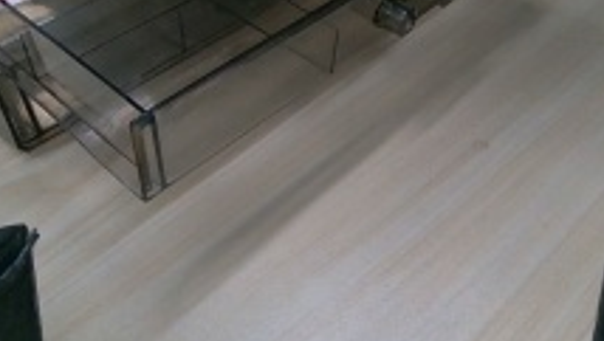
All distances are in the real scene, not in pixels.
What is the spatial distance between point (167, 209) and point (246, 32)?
0.11m

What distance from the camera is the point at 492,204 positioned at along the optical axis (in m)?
0.21

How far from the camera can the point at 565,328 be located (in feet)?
0.58

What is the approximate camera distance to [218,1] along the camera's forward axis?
264 mm

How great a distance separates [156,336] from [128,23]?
12.3cm

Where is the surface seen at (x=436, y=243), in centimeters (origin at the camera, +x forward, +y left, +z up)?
(19.8, -4.2, -2.4)

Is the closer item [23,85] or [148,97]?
[23,85]

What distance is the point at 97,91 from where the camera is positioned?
0.16 m

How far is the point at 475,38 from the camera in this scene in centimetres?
27.9

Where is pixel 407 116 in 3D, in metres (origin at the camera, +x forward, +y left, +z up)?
(0.242, -0.040, 0.020)

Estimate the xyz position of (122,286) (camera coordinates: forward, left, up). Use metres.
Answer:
(0.184, 0.055, -0.036)

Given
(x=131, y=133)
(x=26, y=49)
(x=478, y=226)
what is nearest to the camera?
(x=131, y=133)

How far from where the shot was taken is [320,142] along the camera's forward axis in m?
0.23

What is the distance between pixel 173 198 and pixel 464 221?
9.8cm

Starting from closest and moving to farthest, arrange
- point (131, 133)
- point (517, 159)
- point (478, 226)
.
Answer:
point (131, 133)
point (478, 226)
point (517, 159)

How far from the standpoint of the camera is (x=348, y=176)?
219 mm

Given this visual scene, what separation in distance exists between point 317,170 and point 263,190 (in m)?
0.02

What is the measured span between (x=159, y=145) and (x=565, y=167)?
0.476 feet

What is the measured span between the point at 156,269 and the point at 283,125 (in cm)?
7.8

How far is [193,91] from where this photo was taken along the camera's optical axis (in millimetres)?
156

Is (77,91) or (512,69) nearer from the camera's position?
(77,91)

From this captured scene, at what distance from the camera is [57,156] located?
0.731ft

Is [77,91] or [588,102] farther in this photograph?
[588,102]
